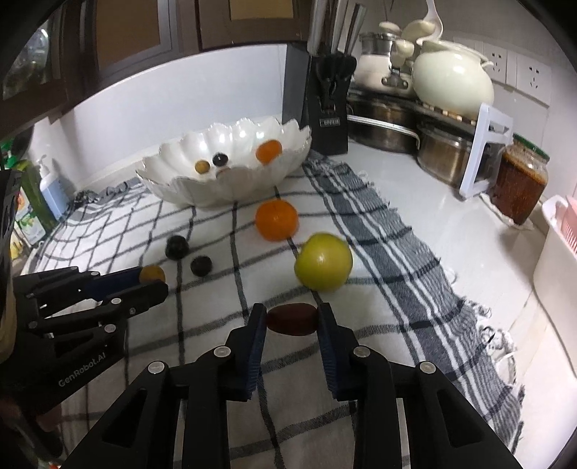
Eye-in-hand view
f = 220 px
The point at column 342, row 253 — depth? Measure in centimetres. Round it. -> around 17 cm
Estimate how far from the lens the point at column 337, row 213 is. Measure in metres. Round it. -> around 0.27 m
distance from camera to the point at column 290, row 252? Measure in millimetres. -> around 225 mm
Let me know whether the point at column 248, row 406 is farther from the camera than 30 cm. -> no
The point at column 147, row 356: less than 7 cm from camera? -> no
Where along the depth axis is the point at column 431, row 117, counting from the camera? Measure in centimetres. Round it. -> around 29 cm
